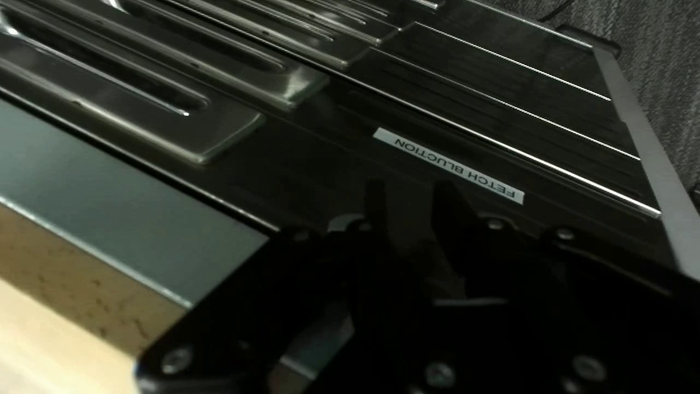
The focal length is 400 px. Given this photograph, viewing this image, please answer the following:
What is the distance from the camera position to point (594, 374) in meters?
0.07

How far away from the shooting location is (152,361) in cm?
7.5
